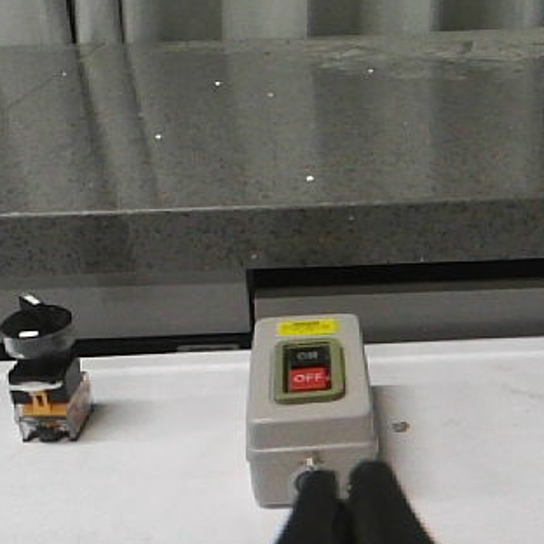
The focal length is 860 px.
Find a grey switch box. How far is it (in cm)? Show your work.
Pixel: (312, 422)
Edges: (247, 413), (373, 406)
Size in the image = sqrt((373 - 247)^2 + (413 - 406)^2) = 126 px
Physical size: about 5.6 cm
Distance = focal length * physical size / size in the image = 860 * 5.6 / 126 = 38.2 cm
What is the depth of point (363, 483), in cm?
10.6
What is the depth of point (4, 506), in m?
0.406
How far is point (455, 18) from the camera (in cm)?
108.5
